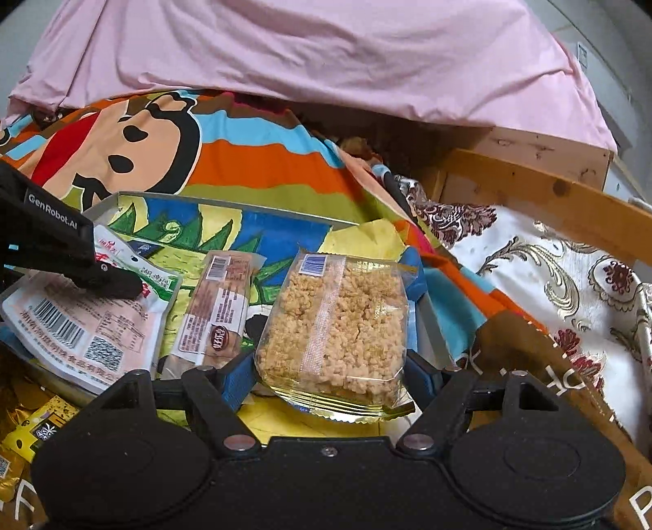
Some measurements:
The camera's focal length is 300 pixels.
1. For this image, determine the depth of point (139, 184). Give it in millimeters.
348 mm
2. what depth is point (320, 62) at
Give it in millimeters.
479 mm
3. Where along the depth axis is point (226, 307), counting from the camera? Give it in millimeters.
188 mm
